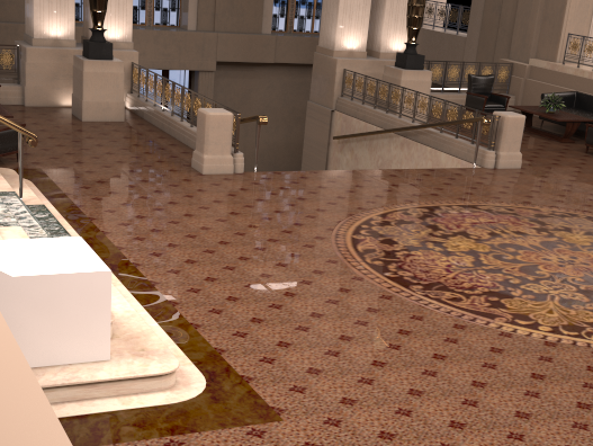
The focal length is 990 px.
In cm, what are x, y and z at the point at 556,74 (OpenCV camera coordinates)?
(534, -300, 2095)

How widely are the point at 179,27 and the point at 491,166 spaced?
1264 centimetres

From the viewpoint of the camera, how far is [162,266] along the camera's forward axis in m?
9.53

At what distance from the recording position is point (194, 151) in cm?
1372

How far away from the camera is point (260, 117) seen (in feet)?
44.4

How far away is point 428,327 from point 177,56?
17.7 meters

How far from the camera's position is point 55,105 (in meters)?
17.4

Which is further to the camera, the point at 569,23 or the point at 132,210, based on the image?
the point at 569,23

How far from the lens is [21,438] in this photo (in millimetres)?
4077

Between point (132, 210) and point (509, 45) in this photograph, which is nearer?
point (132, 210)

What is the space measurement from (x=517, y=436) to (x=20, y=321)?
3.44 m

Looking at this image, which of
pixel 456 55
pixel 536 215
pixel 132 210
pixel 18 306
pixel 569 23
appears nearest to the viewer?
pixel 18 306

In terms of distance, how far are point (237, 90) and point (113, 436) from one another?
833 inches

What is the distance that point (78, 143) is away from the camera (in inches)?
576

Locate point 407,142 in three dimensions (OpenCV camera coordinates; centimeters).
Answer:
(192, -136, 1744)

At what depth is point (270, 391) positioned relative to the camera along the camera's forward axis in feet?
23.0

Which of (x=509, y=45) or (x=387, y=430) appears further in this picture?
(x=509, y=45)

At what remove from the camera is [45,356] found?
6712mm

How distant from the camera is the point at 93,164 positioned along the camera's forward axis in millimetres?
13397

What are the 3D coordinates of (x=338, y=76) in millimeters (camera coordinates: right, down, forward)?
(801, -2800, 19644)

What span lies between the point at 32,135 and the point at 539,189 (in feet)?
24.1

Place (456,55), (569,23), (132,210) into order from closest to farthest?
(132,210)
(569,23)
(456,55)

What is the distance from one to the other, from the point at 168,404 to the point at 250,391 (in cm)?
64
